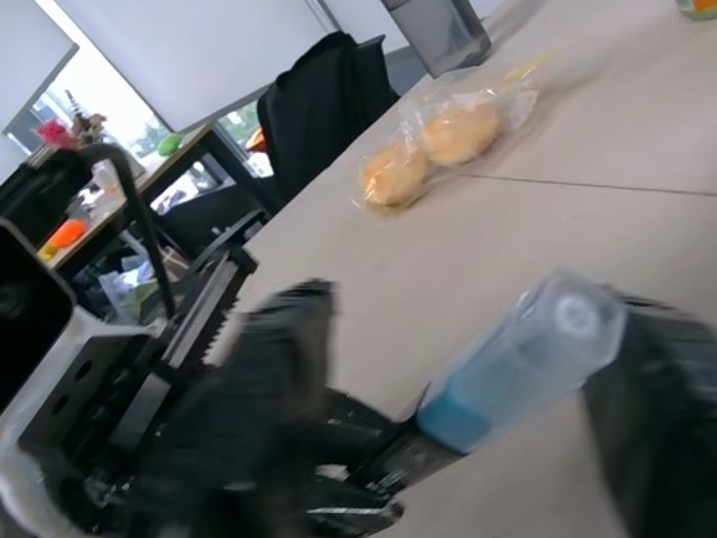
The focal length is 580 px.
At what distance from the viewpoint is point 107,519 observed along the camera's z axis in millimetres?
165

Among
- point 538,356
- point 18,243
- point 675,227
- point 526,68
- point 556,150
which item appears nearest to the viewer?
point 538,356

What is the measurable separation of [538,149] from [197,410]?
375 millimetres

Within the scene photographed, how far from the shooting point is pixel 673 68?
0.37m

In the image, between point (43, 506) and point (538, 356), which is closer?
point (538, 356)

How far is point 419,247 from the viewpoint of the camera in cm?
42.2

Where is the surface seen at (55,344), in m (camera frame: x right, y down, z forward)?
(-0.081, 0.020, 0.161)

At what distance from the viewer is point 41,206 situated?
0.17 meters

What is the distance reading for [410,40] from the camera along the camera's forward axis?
64.1 centimetres

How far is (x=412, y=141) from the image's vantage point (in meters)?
0.47

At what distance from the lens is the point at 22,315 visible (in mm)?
152

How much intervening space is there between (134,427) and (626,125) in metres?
0.33

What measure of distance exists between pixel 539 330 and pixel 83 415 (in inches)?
5.48

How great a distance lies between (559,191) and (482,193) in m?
0.07

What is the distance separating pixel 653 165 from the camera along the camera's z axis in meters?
0.31

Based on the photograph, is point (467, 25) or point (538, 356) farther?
point (467, 25)

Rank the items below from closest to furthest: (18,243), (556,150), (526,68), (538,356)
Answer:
(538,356) < (18,243) < (556,150) < (526,68)

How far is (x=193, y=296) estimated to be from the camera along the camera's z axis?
0.20m

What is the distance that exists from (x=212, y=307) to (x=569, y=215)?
0.722 ft

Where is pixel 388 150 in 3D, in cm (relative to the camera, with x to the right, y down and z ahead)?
(2.6, -10.0, 48.8)

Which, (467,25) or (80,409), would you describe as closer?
(80,409)

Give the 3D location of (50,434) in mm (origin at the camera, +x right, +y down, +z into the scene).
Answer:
(-82, 44, 160)

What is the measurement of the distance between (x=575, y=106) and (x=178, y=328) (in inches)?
13.54
